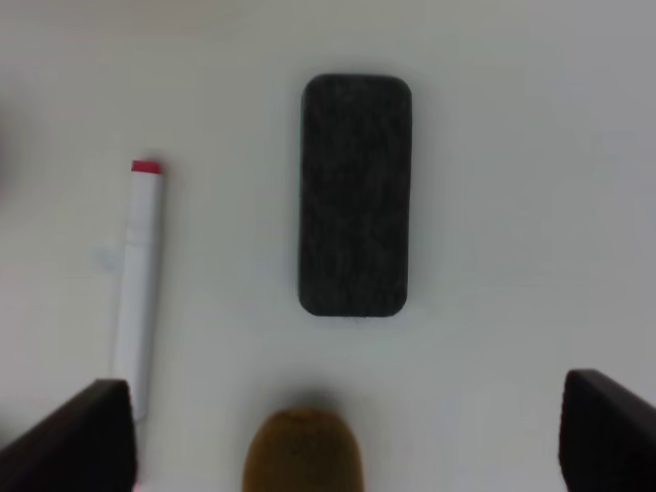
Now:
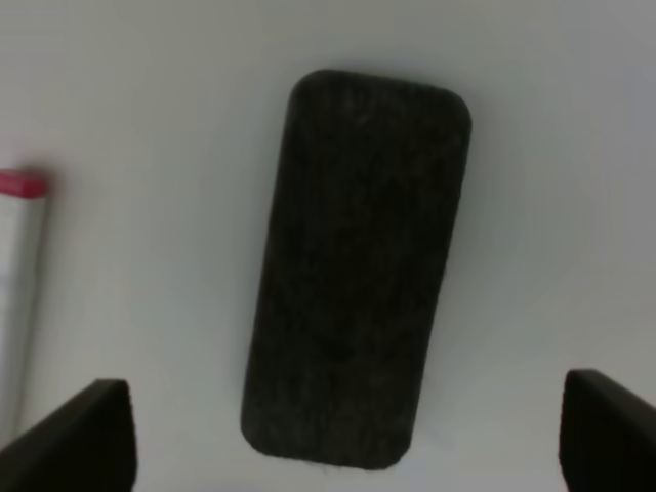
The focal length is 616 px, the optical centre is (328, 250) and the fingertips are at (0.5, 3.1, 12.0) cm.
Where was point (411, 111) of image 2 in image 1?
[374, 90]
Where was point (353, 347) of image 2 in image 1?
[363, 237]
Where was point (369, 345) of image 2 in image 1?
[373, 236]
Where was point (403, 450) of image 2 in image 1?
[403, 301]
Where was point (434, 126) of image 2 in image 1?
[389, 97]
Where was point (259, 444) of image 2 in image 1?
[312, 309]
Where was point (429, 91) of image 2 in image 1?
[383, 78]
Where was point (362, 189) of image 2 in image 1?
[354, 140]
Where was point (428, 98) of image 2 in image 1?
[383, 82]
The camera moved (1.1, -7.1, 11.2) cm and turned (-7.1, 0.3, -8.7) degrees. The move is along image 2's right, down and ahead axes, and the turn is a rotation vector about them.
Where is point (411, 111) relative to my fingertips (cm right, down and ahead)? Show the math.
Same point in image 1: (374, 90)
Lens distortion: small
Corrected for the turn = (374, 90) rotated by (7.1, -0.3, 8.7) degrees = (403, 15)
Shift in y = 15 - 111 = -96 px
Pixels from centre = 15 - 250 = -235 px
Depth = (focal length × move down - pixels from centre × move ahead) / shift = (616 × (-7.1) - (-235) × 11.2) / (-96) = (-4373.6 - (-2632)) / (-96) = -1741.6 / (-96) = 18.1 cm
Right of the camera = (x - centre x) × depth / focal length = (411 - 328) × 18.1 / 616 = 2.4 cm
Down from the camera = (y - centre y) × depth / focal length = (111 - 250) × 18.1 / 616 = -4.1 cm
Offset = (right, down, depth) - fingertips = (2.4, -4.1, 18.1) - (0.5, 3.1, 12.0) = (1.9, -7.2, 6.1) cm
Between the fingers? no
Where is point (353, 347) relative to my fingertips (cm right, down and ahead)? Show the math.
Same point in image 1: (363, 237)
Lens distortion: small
Corrected for the turn = (363, 237) rotated by (7.1, -0.3, 8.7) degrees = (368, 166)
Shift in y = 166 - 347 = -181 px
Pixels from centre = 166 - 250 = -84 px
Depth = (focal length × move down - pixels from centre × move ahead) / shift = (616 × (-7.1) - (-84) × 11.2) / (-181) = (-4373.6 - (-940.8)) / (-181) = -3432.8 / (-181) = 19.0 cm
Right of the camera = (x - centre x) × depth / focal length = (353 - 328) × 19.0 / 616 = 0.8 cm
Down from the camera = (y - centre y) × depth / focal length = (347 - 250) × 19.0 / 616 = 3.0 cm
Offset = (right, down, depth) - fingertips = (0.8, 3.0, 19.0) - (0.5, 3.1, 12.0) = (0.3, -0.1, 7.0) cm
Between the fingers? no
